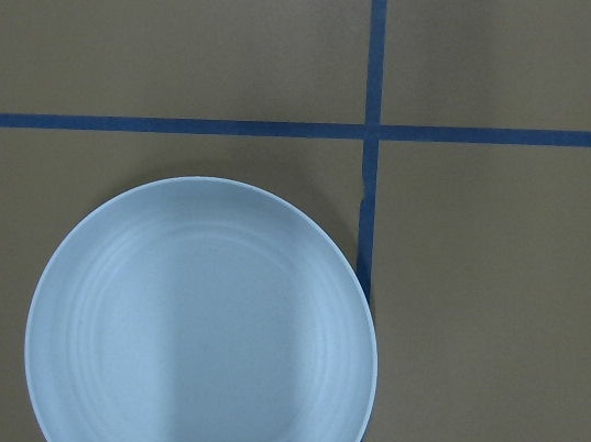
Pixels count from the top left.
Query: In the actual world, the spot at (172, 408) is how far from the spot at (36, 318) in cm?
Result: 10.8cm.
Query: Please report the distance between the lens and the spot at (172, 408). Answer in cm.
Result: 34.9cm.
Query: Is the spot at (469, 129) in excess of 20cm from the lens? Reply YES or NO.
Result: YES.
Query: From where this photo was taken, how far away is the spot at (240, 21) in cm?
Result: 34.3cm.
Query: What's the camera depth reading for the spot at (261, 101) in cm?
Result: 34.4cm.
Query: Length of the straight line joining the spot at (240, 21) and the spot at (261, 101) in cm?
Result: 5.7cm.
